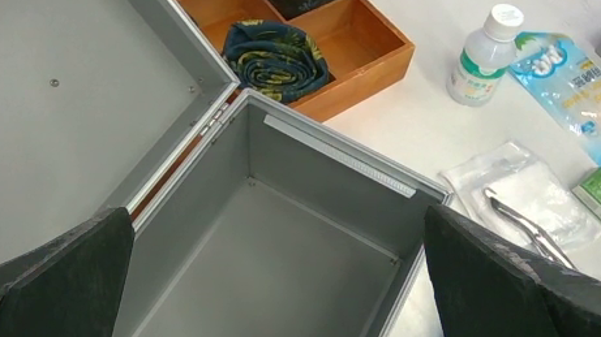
How long is the white bottle please?
approximately 10.3 centimeters
is the white bottle thinner than 10 centimeters across
Write 1 for yes and 0 for no.
1
Which is farther from the spot the photo was taken from, the white bottle or the case at (42, 90)?
the white bottle
Please give distance of the white bottle at (488, 55) from the case at (42, 90).
approximately 36.3 centimeters
